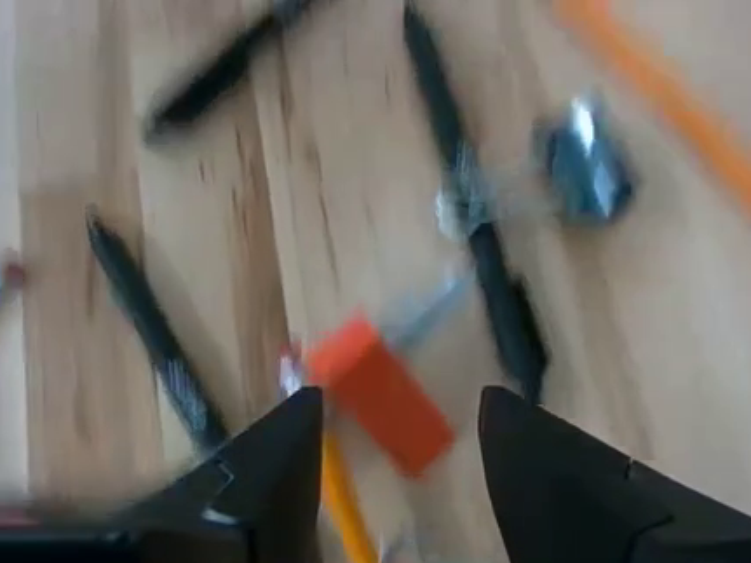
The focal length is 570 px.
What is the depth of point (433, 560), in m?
0.159
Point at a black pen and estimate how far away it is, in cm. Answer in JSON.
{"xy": [131, 286], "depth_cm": 17.8}
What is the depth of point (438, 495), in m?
0.162
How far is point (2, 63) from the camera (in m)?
0.209
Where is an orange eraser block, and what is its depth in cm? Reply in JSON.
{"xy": [354, 366], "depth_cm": 14.4}
